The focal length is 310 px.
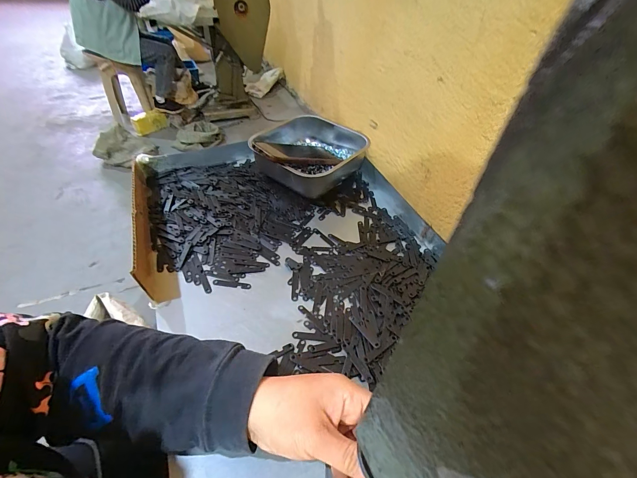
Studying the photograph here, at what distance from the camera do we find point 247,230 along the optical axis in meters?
0.494

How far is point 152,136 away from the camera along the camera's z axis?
224.5 centimetres

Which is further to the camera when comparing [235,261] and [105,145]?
[105,145]

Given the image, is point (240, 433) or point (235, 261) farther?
point (235, 261)

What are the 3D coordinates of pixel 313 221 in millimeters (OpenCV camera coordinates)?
(-9, -30, 522)

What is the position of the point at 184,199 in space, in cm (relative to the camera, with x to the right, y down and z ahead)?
(-22.6, -6.6, 52.7)

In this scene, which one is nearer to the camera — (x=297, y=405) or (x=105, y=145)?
(x=297, y=405)

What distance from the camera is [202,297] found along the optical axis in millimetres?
409

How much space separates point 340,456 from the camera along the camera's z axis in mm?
222

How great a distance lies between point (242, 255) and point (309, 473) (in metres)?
0.279

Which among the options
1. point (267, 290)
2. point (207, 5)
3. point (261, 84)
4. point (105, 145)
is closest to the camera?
point (267, 290)

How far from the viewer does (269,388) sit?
24.8cm

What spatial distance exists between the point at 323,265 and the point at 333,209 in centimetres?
12.7

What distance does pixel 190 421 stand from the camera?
246 mm

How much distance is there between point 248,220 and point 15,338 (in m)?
0.312

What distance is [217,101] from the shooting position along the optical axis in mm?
2444

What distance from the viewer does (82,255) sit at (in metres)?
1.571

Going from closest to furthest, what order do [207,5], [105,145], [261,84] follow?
[207,5] < [105,145] < [261,84]

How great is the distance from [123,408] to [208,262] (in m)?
0.221

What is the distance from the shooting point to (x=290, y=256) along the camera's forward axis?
464 millimetres

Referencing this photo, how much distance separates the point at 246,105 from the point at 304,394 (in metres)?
2.549

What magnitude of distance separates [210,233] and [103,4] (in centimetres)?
219.6

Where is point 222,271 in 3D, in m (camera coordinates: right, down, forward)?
(-0.135, 0.046, 0.437)
